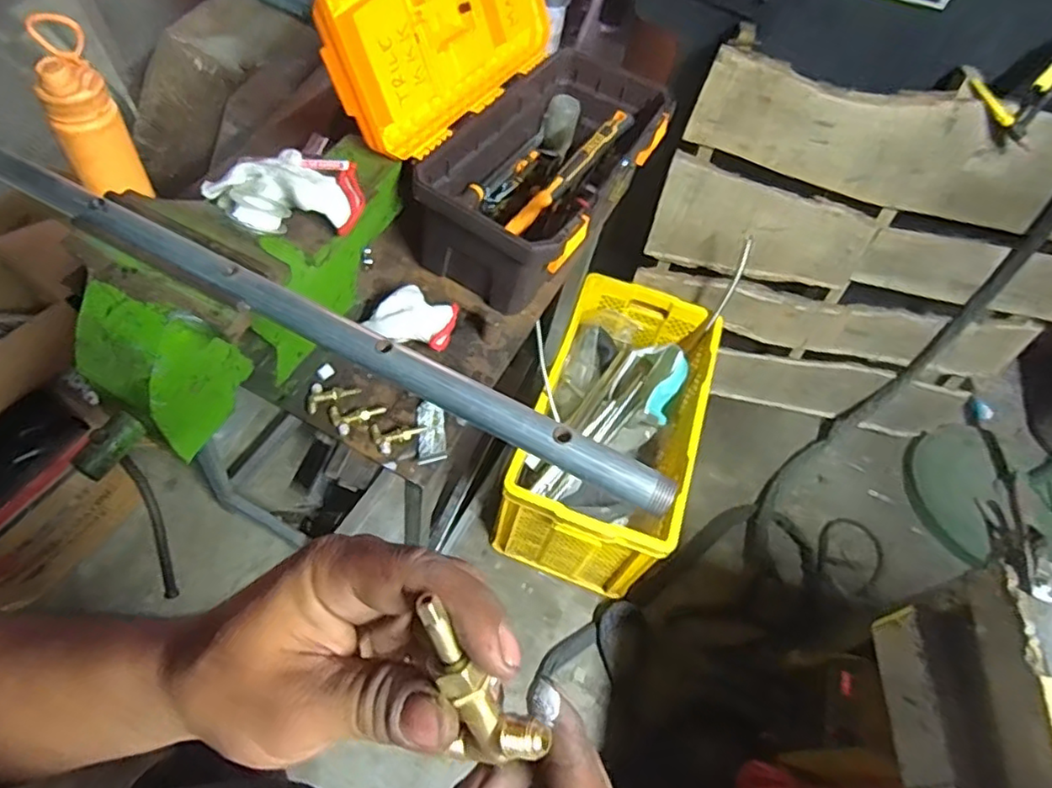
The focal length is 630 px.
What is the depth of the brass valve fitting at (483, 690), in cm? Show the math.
Endpoints: (415, 608), (546, 756)
Physical size: about 6.0 cm
Size in pixels = sqrt((546 - 415)^2 + (756 - 608)^2) = 198 px
Depth = focal length * physical size / size in pixels = 630 * 6.0 / 198 = 19.1 cm
